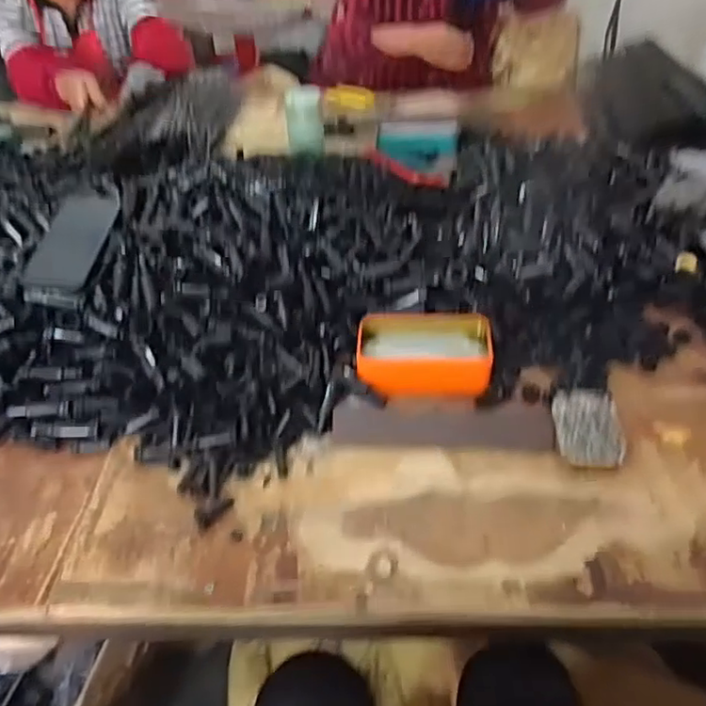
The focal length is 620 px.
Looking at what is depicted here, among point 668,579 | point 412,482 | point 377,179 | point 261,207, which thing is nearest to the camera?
point 668,579

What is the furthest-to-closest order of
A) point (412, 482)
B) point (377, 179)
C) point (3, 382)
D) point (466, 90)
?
point (466, 90) > point (377, 179) > point (3, 382) > point (412, 482)

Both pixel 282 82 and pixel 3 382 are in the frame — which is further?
pixel 282 82

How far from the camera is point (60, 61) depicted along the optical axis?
4.711ft

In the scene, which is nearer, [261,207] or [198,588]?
[198,588]

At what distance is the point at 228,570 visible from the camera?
0.53 meters

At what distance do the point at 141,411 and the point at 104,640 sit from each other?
1.834ft

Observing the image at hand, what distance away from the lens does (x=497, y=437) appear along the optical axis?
2.037 feet

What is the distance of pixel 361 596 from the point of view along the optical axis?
0.51m

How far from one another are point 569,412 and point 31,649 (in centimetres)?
93.5

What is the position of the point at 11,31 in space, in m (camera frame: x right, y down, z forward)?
(-0.757, -0.713, 1.381)

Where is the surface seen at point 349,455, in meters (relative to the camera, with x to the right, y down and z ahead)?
(-0.003, 0.100, 0.612)

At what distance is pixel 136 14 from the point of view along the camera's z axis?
4.778ft

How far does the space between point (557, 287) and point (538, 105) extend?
597 millimetres

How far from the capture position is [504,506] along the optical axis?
0.56 metres

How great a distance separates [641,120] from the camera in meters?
1.04

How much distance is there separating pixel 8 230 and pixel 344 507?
0.53m

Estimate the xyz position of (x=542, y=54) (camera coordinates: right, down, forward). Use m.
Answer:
(0.552, -0.870, 1.811)

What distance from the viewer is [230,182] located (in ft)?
2.71

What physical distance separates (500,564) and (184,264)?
468 mm

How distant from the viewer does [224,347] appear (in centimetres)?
66.3

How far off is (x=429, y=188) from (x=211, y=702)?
989 mm
